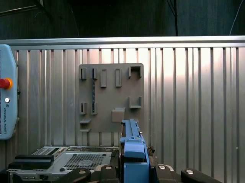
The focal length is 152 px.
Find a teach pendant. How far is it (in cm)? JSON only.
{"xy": [5, 95], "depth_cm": 45.3}
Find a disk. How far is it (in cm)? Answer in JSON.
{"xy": [134, 146], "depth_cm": 13.3}
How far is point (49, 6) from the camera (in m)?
1.311
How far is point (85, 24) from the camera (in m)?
1.293
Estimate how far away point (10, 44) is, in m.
0.495
